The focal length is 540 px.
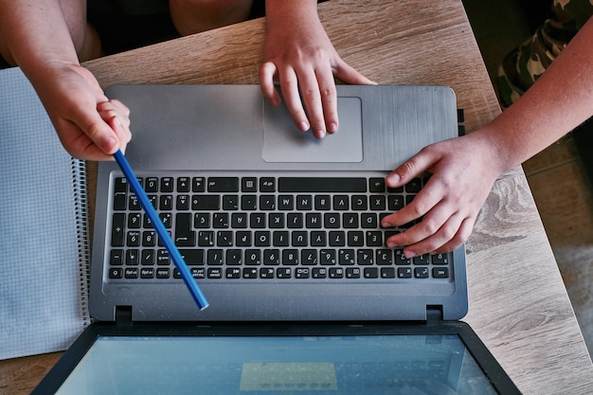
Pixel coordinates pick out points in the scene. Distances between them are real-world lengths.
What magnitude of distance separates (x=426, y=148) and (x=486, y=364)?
0.77 ft

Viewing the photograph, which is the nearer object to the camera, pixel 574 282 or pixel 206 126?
pixel 206 126

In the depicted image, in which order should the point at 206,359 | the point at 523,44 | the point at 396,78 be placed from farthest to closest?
the point at 523,44 > the point at 396,78 > the point at 206,359

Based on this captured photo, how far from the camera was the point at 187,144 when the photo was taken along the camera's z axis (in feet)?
1.98

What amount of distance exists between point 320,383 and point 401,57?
1.28 ft

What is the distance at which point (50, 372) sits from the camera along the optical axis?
0.49 metres

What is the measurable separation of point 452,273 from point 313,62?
0.28m

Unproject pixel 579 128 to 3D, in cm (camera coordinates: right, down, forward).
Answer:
(56, -14, 106)

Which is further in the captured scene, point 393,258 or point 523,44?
point 523,44

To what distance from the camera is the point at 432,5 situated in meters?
0.67

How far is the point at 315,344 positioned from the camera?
21.8 inches

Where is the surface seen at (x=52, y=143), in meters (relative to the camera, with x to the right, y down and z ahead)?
(-0.28, -0.06, 0.63)

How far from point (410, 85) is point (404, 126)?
0.16ft

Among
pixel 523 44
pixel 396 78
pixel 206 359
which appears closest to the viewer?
pixel 206 359

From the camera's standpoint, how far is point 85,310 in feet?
1.96

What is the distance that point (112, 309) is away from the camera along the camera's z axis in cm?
57

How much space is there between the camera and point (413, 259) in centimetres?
58

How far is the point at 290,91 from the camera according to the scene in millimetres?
608

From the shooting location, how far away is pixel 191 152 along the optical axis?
601mm

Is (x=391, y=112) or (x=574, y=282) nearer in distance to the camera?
(x=391, y=112)

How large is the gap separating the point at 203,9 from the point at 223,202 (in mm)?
343

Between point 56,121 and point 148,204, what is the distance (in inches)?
6.3

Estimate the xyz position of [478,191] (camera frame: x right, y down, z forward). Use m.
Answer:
(0.21, -0.01, 0.61)
